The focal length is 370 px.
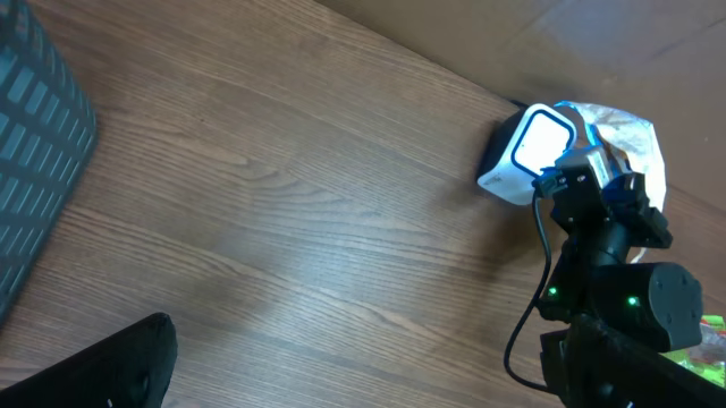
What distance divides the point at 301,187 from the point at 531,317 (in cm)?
38.9

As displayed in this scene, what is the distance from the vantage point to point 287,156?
480mm

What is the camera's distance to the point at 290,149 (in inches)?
18.99

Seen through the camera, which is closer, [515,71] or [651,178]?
[651,178]

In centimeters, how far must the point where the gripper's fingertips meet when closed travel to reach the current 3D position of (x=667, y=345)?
31.7

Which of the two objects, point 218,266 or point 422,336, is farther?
point 422,336

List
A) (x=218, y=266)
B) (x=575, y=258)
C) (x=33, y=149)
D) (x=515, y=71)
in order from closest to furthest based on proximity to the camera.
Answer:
(x=33, y=149) → (x=575, y=258) → (x=218, y=266) → (x=515, y=71)

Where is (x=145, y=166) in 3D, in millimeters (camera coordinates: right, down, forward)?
(-256, -46, 428)

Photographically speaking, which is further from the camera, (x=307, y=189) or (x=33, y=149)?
(x=307, y=189)

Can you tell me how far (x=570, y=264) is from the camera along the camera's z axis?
0.381 metres

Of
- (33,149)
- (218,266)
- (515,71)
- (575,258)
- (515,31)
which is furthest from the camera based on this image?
(515,71)

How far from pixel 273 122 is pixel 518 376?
46.4 centimetres

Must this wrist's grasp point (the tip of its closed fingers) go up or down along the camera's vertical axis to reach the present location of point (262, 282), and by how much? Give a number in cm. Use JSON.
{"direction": "down", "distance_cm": 6.0}

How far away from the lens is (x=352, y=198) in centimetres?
49.6

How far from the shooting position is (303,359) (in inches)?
17.55

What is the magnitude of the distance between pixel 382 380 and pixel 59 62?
18.29 inches

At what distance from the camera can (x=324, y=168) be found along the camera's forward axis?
492 mm

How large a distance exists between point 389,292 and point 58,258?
37.9 centimetres

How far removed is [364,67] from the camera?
1.749ft

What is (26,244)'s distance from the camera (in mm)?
341

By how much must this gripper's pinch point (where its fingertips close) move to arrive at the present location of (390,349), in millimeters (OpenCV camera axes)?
(35, 154, 384)

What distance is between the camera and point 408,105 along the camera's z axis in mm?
544

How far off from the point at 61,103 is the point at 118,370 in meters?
0.321

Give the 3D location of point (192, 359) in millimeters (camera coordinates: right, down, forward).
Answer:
(-194, 173, 411)

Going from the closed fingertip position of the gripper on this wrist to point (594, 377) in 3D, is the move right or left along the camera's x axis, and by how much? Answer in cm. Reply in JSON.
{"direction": "right", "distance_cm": 4.9}

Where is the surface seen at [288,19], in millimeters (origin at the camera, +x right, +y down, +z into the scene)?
(-106, -259, 510)

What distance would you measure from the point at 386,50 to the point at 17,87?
431 millimetres
